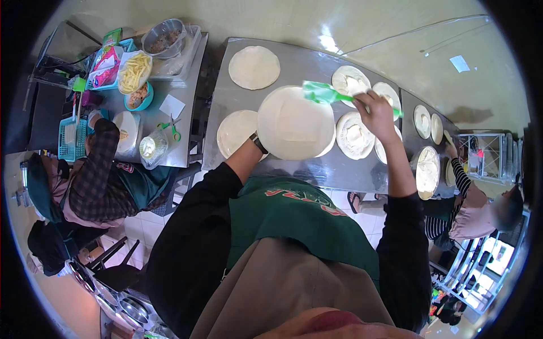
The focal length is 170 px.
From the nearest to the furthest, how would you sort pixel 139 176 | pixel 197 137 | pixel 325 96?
pixel 325 96
pixel 139 176
pixel 197 137

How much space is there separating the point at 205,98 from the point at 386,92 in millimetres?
909

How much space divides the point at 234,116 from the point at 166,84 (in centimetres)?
32.5

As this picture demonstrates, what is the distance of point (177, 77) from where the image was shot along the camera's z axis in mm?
541

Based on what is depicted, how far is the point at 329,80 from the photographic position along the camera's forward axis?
64.9cm

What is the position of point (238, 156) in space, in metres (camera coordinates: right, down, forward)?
(-0.079, -0.025, 0.419)

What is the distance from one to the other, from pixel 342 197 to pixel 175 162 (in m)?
1.282

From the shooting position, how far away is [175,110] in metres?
0.561

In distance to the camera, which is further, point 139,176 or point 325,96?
point 139,176

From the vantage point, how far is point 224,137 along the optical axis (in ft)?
2.005

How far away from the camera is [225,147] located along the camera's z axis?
2.024 ft

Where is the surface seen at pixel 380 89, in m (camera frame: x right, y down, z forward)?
(0.520, -0.374, 0.646)

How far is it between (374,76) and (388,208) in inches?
26.68

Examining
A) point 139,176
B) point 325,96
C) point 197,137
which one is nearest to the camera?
point 325,96

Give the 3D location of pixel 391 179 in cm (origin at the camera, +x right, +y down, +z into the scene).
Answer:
(27.4, 2.8, 32.5)

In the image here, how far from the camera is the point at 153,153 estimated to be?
1.651 feet

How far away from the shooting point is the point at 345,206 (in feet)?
4.658

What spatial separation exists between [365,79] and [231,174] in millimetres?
718

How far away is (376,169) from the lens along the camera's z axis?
0.728 m

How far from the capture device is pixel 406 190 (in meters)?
0.298

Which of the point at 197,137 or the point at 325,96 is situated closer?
the point at 325,96

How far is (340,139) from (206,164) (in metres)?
0.543
